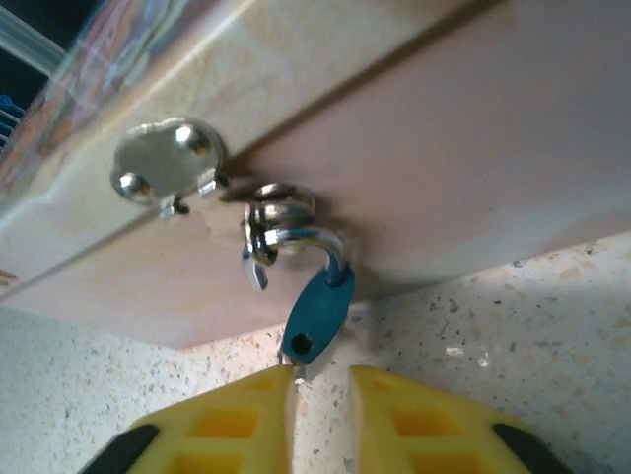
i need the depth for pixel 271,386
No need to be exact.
The distance from the camera to pixel 271,386 is 8 cm.
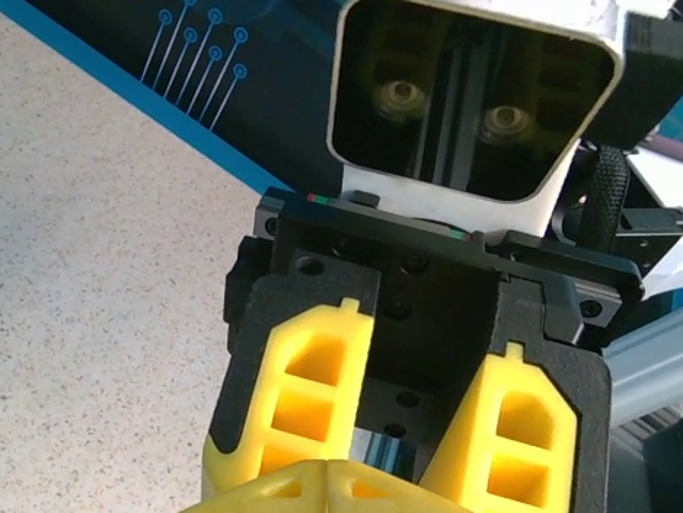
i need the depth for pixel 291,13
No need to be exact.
The distance from the camera to pixel 291,13 is 66 cm.
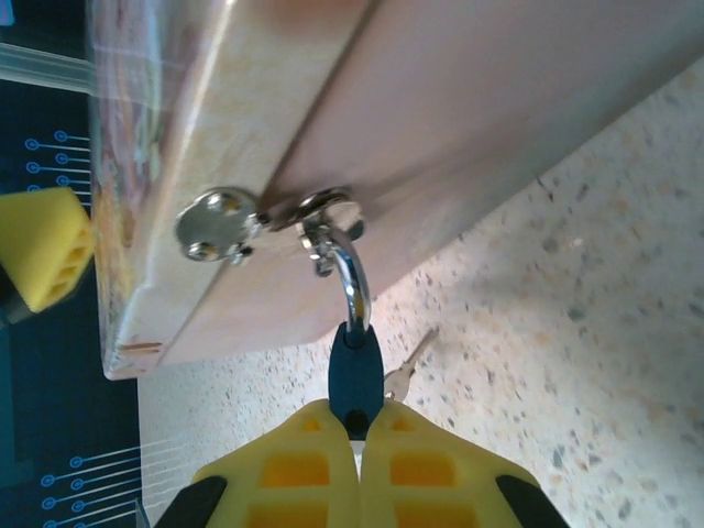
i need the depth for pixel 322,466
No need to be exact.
The distance from the camera to pixel 322,466 is 7 cm.
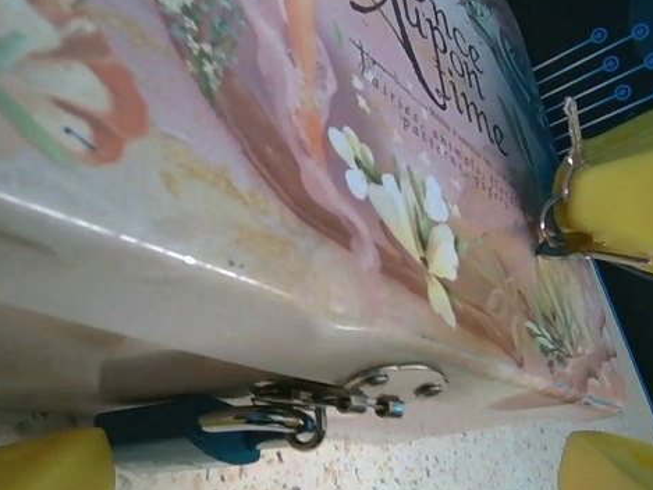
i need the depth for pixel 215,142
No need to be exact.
The distance from the camera to pixel 215,142 is 6 cm.
